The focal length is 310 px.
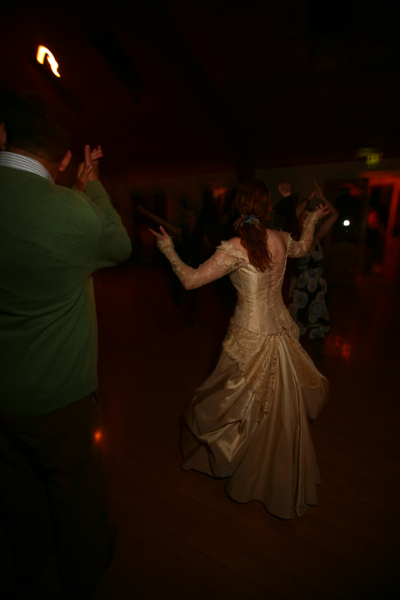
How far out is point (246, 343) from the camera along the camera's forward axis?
1667 millimetres

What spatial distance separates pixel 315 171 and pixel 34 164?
25.4 feet

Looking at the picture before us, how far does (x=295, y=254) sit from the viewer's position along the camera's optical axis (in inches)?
69.5

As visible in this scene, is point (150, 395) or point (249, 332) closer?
point (249, 332)

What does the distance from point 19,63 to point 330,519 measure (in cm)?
788

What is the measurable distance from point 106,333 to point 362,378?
3280mm

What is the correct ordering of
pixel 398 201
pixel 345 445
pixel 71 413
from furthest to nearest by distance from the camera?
pixel 398 201 > pixel 345 445 > pixel 71 413

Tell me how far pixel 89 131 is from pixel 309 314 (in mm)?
6909

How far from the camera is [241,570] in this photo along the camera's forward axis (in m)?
1.39

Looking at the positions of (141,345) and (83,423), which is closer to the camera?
(83,423)

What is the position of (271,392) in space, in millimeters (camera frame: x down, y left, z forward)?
(486, -376, 1618)

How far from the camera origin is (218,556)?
1.45m

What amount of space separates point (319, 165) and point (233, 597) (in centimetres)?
798

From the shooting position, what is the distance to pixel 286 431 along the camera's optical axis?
1580 mm

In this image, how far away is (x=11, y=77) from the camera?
585 cm

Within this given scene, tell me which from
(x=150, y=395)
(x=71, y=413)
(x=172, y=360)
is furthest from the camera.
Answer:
(x=172, y=360)

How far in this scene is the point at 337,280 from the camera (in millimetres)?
7684

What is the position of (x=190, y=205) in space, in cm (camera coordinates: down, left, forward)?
(-277, 27, 905)

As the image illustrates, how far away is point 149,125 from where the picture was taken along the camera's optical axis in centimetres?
670

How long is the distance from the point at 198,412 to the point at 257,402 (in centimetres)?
34

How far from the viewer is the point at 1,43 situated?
5285 mm

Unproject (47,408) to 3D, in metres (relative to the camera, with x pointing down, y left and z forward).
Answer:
(0.34, 0.49, 0.98)

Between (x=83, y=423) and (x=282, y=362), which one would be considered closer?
(x=83, y=423)
